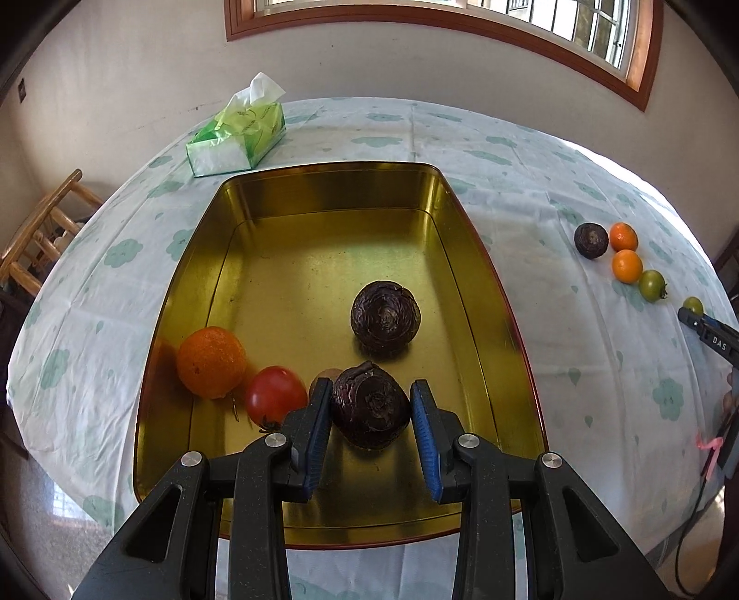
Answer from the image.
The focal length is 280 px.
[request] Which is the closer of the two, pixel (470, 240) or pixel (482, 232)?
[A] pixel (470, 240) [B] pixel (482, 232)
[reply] [A] pixel (470, 240)
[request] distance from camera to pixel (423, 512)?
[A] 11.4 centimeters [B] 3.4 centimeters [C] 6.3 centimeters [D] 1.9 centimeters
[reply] [A] 11.4 centimeters
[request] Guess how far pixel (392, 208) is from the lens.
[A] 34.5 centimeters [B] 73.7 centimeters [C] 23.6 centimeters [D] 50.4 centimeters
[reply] [C] 23.6 centimeters
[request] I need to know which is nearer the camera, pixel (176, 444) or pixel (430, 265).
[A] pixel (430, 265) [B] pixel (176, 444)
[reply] [B] pixel (176, 444)
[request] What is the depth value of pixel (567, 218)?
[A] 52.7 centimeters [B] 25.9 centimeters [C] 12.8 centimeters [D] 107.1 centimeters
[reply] [B] 25.9 centimeters
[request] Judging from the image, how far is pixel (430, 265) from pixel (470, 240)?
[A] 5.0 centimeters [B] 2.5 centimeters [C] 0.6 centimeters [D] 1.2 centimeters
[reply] [A] 5.0 centimeters
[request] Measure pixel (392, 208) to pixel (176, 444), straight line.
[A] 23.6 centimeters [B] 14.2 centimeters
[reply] [A] 23.6 centimeters
